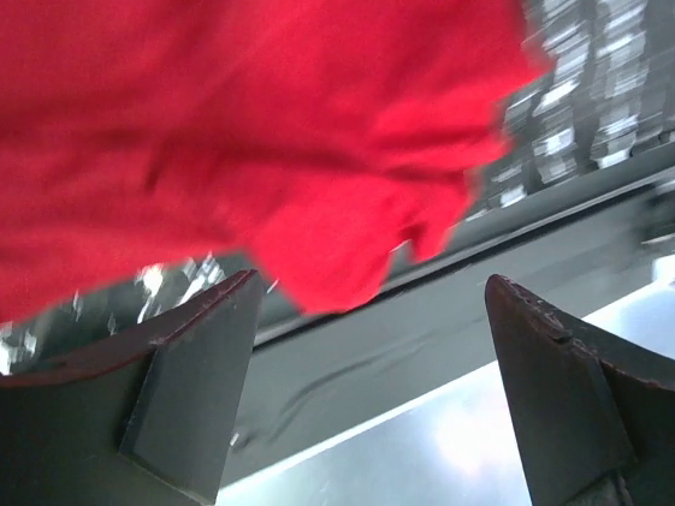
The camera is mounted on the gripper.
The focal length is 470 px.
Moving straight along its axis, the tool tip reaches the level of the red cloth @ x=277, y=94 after 14.6 cm.
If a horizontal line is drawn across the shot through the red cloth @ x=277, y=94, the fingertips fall below it.
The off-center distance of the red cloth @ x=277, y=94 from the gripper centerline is 5.7 cm left.
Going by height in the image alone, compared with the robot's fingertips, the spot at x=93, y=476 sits lower.
